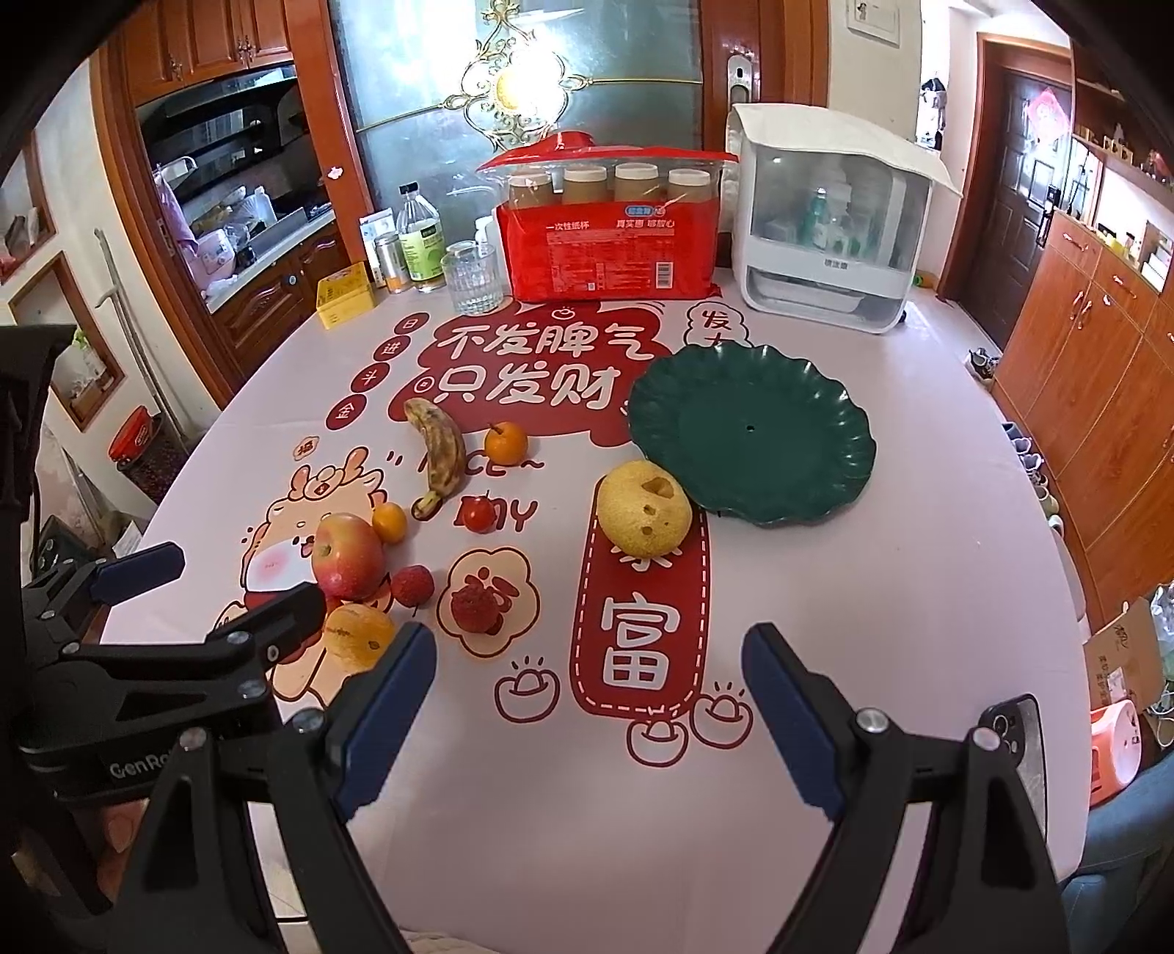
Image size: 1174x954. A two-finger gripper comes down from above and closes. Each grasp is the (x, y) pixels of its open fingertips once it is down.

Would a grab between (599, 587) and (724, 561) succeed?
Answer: No

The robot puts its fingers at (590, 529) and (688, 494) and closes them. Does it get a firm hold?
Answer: Yes

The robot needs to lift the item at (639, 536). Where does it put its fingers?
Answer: [[584, 514], [704, 520]]

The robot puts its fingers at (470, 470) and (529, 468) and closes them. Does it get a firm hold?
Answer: No

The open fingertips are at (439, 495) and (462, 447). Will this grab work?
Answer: No

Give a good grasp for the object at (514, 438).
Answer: [[481, 451], [538, 449]]

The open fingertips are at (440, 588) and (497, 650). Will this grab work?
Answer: No

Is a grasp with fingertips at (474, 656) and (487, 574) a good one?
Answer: Yes

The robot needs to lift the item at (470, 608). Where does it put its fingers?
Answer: [[448, 634], [507, 592]]

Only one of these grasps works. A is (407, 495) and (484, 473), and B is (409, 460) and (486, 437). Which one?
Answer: B

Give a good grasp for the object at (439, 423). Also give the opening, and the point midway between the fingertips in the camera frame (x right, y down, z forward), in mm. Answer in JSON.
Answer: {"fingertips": [[420, 456], [475, 440]], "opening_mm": 57, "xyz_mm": [-137, -54, 417]}

